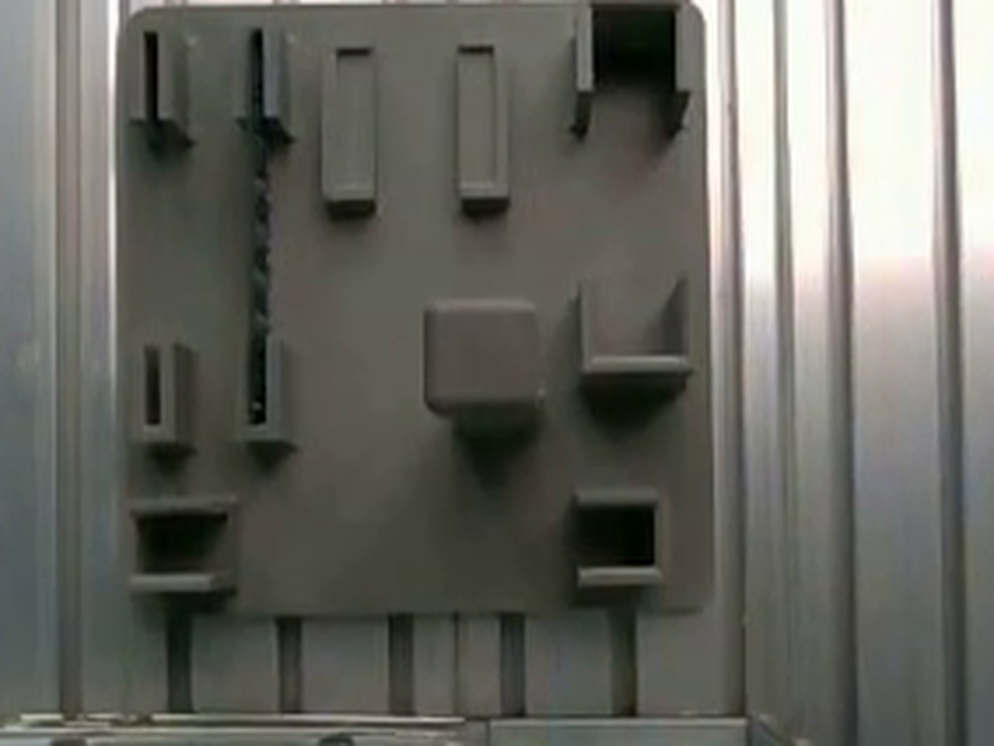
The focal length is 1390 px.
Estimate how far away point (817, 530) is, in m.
0.50
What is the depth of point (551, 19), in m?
0.49
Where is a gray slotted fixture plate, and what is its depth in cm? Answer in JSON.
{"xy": [460, 134], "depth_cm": 48.1}
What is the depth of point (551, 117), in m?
0.49
